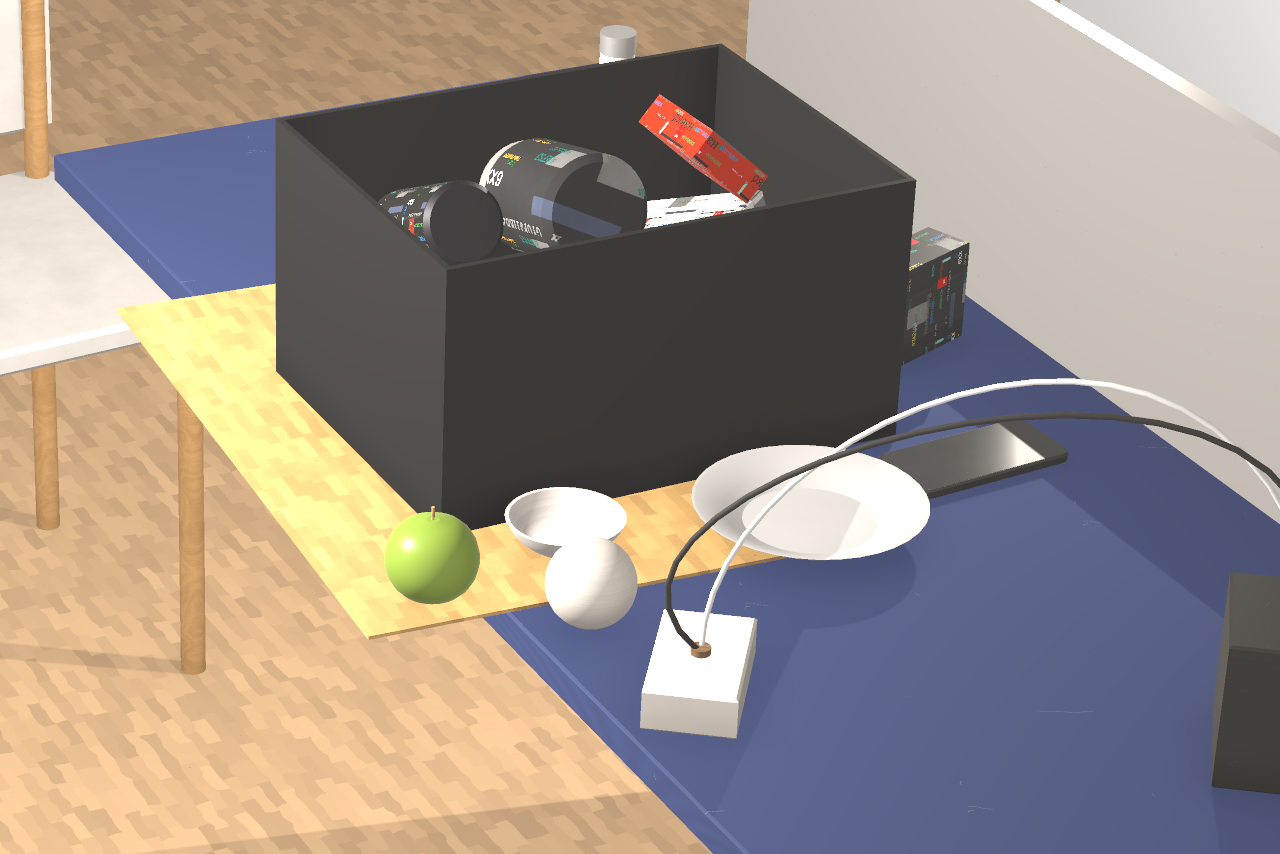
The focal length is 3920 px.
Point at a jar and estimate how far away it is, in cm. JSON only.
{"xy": [562, 194], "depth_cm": 292.6}
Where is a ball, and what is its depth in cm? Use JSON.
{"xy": [591, 583], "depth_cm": 277.5}
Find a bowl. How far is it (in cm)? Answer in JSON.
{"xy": [563, 517], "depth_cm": 294.0}
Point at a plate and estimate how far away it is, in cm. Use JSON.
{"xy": [817, 508], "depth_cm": 297.6}
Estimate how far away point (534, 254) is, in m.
2.851
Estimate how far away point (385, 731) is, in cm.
432.8
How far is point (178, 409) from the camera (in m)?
4.268
